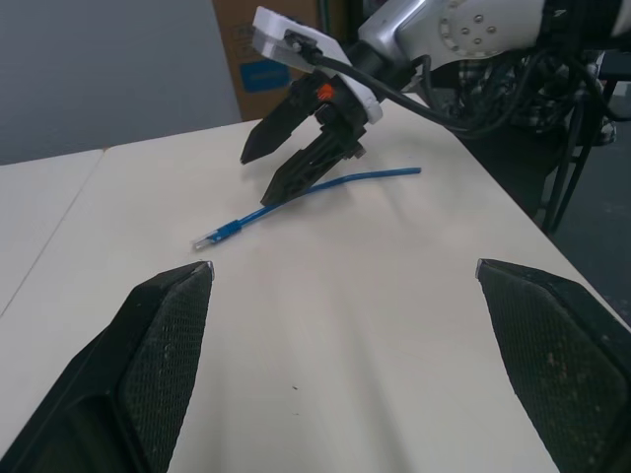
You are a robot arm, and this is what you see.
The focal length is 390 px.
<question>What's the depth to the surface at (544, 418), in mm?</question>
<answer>It's 74 mm away.</answer>
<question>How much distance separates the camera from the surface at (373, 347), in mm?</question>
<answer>It's roughly 232 mm from the lens.</answer>
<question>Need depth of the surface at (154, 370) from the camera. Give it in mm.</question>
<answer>Depth: 67 mm.</answer>
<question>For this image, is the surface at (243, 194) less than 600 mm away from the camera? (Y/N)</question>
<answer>Y</answer>
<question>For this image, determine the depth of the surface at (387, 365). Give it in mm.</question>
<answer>The camera is 222 mm from the surface at (387, 365).</answer>
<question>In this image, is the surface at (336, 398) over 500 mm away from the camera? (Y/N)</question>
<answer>N</answer>
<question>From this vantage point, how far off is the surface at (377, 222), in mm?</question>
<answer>Its depth is about 324 mm.</answer>
